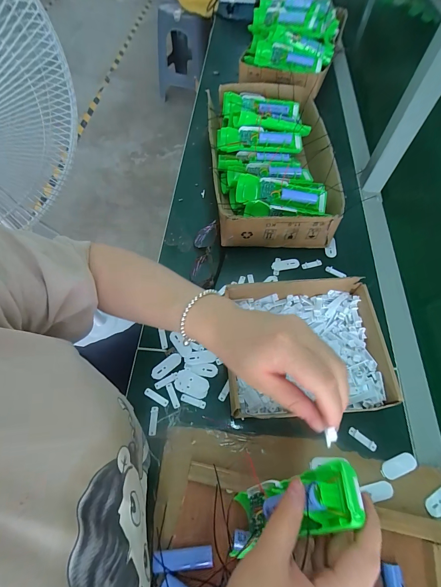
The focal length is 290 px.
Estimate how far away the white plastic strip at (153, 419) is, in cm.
40.6
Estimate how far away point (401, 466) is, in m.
0.369
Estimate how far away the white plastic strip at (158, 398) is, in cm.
41.9
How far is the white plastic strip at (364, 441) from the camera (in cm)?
39.1
